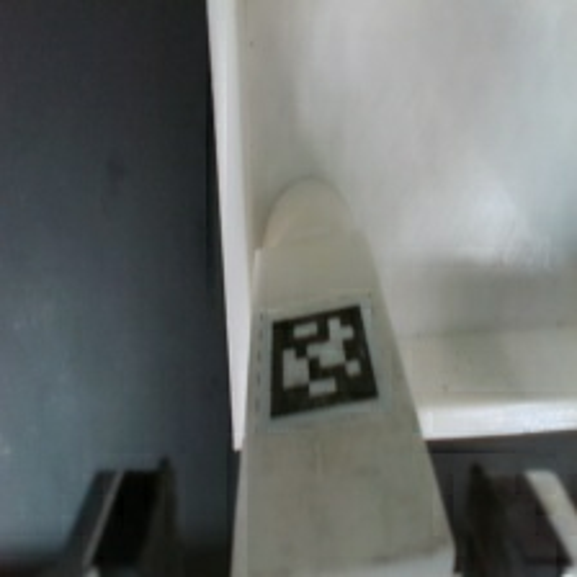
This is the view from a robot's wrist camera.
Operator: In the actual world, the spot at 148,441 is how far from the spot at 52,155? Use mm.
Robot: 69 mm.
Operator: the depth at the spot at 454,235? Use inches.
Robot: 5.7 in.
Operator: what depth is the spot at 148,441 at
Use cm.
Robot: 16.3 cm.
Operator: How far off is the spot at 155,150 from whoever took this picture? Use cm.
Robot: 13.5 cm.
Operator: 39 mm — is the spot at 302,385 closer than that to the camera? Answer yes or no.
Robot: No.
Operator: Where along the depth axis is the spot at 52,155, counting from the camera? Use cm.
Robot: 13.4 cm.
